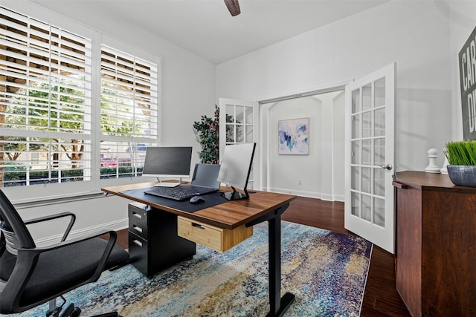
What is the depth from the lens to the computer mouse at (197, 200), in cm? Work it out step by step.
Edge pixels: (189, 201), (204, 199)
Actual size across the line of sight ~ 10.4 cm
Size in pixels = sqrt((204 - 189)**2 + (201 - 199)**2) = 15 px
Focal length ~ 210 px
Depth = focal length * actual size / size in pixels = 210 * 10.4 / 15 = 145.6 cm
